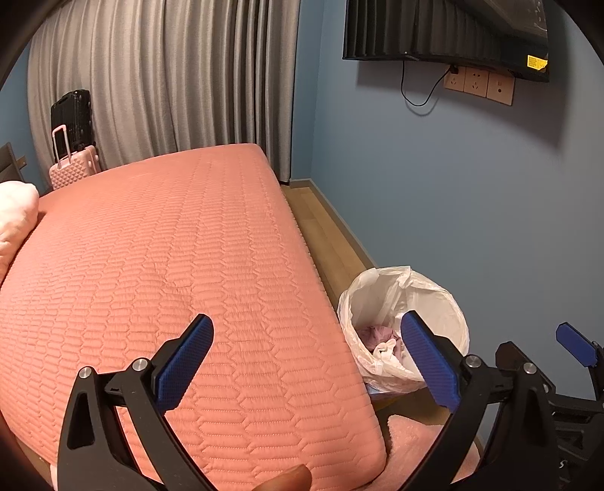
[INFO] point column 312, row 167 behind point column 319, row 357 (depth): 148.7 centimetres
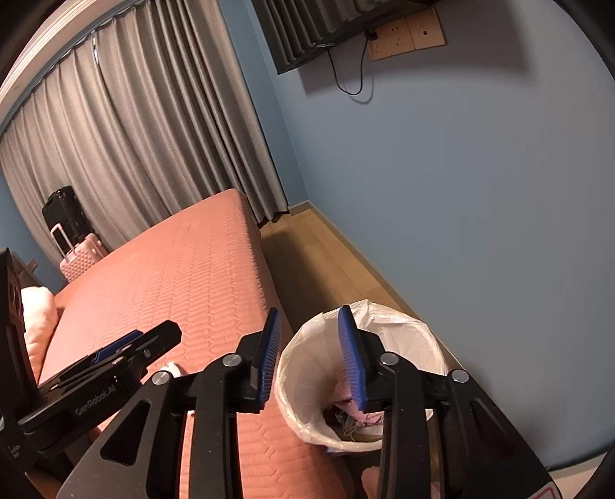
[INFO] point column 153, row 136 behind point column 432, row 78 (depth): 92.8 centimetres
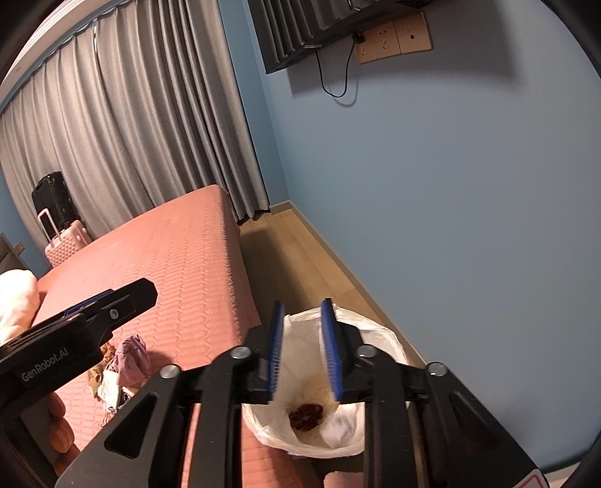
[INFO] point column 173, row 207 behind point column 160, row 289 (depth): 51.8 centimetres
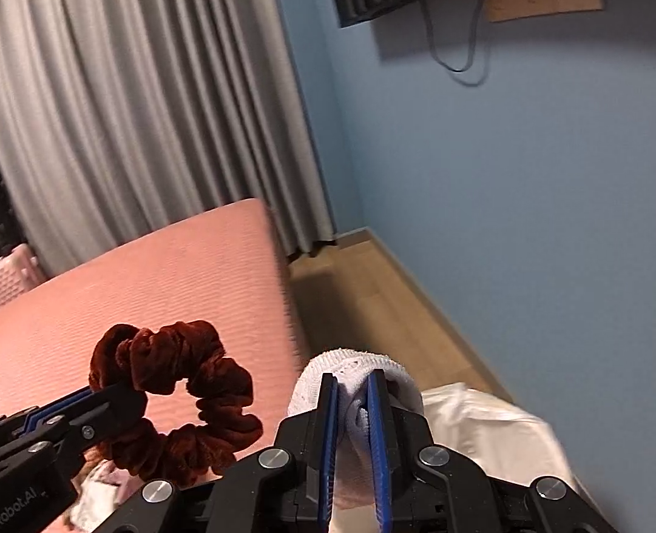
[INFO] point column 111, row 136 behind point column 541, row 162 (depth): 95.9 centimetres
